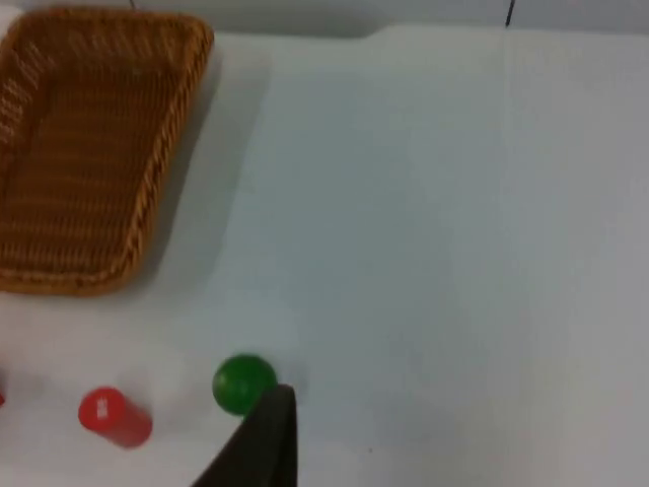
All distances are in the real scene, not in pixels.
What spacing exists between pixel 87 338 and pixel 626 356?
0.398 metres

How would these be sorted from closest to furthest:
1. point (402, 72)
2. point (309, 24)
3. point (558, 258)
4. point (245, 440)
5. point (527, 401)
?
1. point (245, 440)
2. point (527, 401)
3. point (558, 258)
4. point (402, 72)
5. point (309, 24)

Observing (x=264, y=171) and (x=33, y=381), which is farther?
(x=264, y=171)

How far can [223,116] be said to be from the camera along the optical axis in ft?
1.921

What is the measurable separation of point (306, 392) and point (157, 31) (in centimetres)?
35.9

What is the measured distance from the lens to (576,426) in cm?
42.4

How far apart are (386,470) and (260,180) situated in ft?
0.875

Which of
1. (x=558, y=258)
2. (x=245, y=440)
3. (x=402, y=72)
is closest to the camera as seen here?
(x=245, y=440)

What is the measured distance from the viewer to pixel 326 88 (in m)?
0.596

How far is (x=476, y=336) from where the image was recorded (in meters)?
0.460

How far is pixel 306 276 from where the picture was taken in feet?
1.617

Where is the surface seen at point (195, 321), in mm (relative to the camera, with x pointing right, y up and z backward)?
(-99, -46, -478)

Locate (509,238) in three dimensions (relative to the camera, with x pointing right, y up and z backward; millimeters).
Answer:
(151, 18, -501)

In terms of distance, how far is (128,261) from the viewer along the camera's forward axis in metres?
0.445

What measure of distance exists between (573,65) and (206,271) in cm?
39.7

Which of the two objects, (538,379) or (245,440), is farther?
(538,379)

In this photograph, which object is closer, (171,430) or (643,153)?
(171,430)

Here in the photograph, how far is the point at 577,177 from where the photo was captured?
529 millimetres

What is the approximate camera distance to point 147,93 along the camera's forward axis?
0.592 meters

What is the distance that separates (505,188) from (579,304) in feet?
0.386

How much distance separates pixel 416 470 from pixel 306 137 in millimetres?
305

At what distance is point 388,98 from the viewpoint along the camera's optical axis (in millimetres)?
586

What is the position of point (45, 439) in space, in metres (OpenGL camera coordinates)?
(-0.195, -0.125, -0.438)
